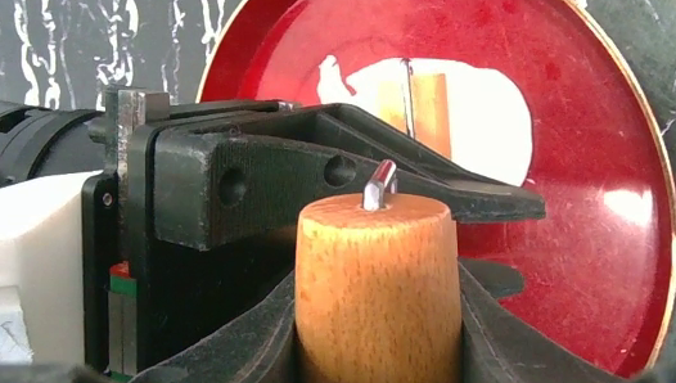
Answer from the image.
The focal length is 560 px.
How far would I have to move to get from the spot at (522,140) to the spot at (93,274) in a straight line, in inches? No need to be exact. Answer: 8in.
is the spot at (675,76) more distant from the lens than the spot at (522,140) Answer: No.
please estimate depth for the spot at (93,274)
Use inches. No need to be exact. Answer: 5in.
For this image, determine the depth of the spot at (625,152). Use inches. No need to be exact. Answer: 9in.
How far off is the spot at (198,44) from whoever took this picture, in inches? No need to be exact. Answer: 16in.
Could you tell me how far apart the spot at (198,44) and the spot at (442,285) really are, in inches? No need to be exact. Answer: 14in.
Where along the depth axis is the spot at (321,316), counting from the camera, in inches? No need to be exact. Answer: 4in.
